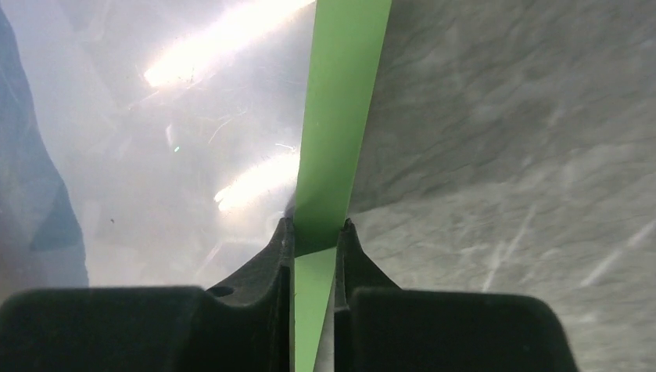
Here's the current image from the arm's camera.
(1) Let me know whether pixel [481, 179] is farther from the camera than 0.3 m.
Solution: no
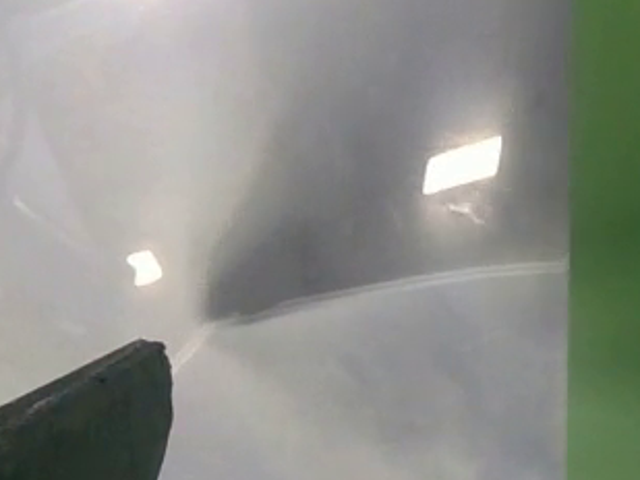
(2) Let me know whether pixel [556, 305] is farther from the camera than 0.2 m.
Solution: no
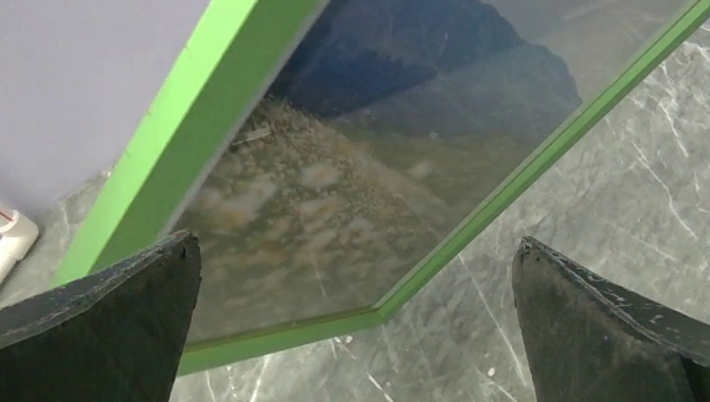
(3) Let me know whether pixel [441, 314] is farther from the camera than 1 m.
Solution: no
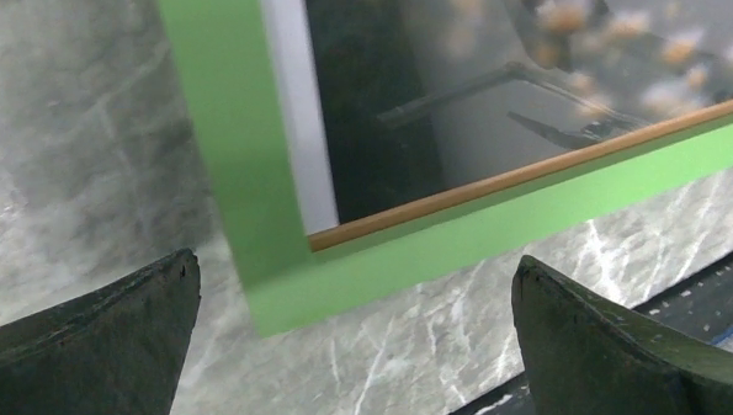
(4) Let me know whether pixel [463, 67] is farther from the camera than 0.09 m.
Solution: yes
